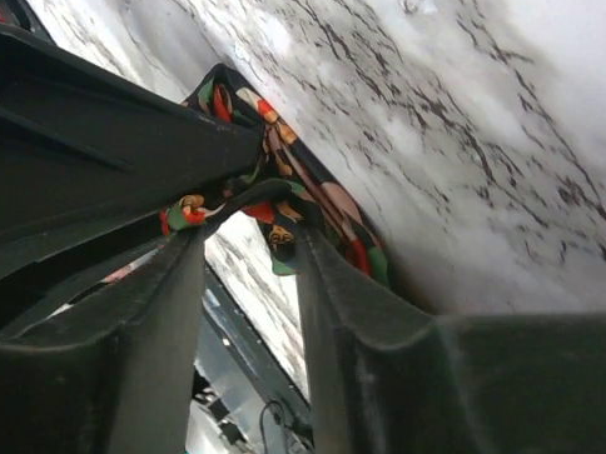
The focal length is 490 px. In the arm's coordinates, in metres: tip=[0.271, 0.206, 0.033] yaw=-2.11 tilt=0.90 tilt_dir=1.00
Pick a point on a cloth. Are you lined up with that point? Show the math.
Cloth: at (288, 190)
Where the gripper would land, going straight down: (269, 218)
Gap right in the picture ≈ 0.002 m
Gap up in the picture ≈ 0.012 m
Picture right, in the arm's axes = (cos(yaw), sin(yaw)) = (cos(-2.11), sin(-2.11)) = (-0.513, -0.858)
Picture up, in the arm's axes = (-sin(yaw), cos(yaw)) = (0.858, -0.513)
Move = gap right × picture right + gap up × picture up = 0.002 × (-0.513, -0.858) + 0.012 × (0.858, -0.513) = (0.009, -0.008) m
New position = tip + move = (0.271, 0.206) + (0.009, -0.008) = (0.280, 0.198) m
Length of the move = √(0.009² + (-0.008)²) = 0.012 m
Lined up (within 0.02 m)? 0.012 < 0.02, so yes
